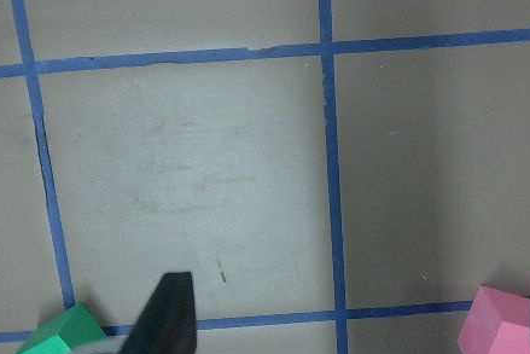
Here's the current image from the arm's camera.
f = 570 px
**To keep a tool well away from the green cube at (x=57, y=344), on which side of the pink cube at (x=506, y=340) should it wait, left or right in the image?**
Right.

**Is the strip of image to the left of the pink cube at (x=506, y=340) narrower than the strip to its right?**
No.

**In a sideways sweep starting at the far left edge of the camera view, does the gripper line up with the green cube at (x=57, y=344) after or before its current spot?**
Before.

